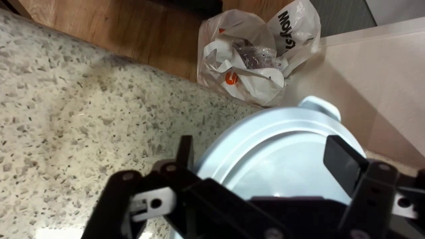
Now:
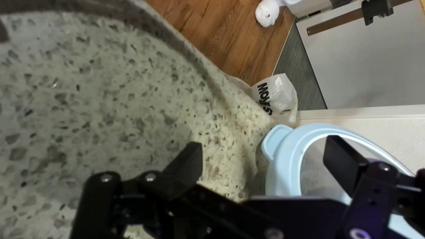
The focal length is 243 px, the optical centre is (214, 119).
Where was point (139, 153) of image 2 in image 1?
[90, 149]
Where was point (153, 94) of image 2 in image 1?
[89, 106]
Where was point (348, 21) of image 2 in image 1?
out of view
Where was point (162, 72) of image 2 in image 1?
[92, 88]
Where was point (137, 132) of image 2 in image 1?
[84, 135]
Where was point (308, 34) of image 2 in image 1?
out of view
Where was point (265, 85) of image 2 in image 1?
[286, 13]
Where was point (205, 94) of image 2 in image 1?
[135, 92]
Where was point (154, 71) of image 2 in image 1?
[85, 89]
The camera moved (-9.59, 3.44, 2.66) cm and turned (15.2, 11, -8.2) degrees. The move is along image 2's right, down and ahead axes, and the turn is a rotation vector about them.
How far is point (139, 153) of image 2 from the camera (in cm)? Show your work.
Same point in image 1: (90, 149)
Lens distortion: small
Corrected for the turn = (90, 149) rotated by (-15.2, -11, 8.2) degrees = (3, 201)
Parallax in x = 3 - 139 = -136 px
Pixels from centre = 3 - 214 = -211 px
Depth = (focal length × move right - pixels from centre × move ahead) / parallax = (243 × (-9.59) - (-211) × 2.66) / (-136) = (-2330.37 - (-561.26)) / (-136) = -1769.11 / (-136) = 13.0 cm
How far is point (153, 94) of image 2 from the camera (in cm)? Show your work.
Same point in image 1: (89, 106)
Lens distortion: small
Corrected for the turn = (89, 106) rotated by (-15.2, -11, 8.2) degrees = (19, 150)
Parallax in x = 19 - 153 = -134 px
Pixels from centre = 19 - 214 = -195 px
Depth = (focal length × move right - pixels from centre × move ahead) / parallax = (243 × (-9.59) - (-195) × 2.66) / (-134) = (-2330.37 - (-518.7)) / (-134) = -1811.67 / (-134) = 13.5 cm
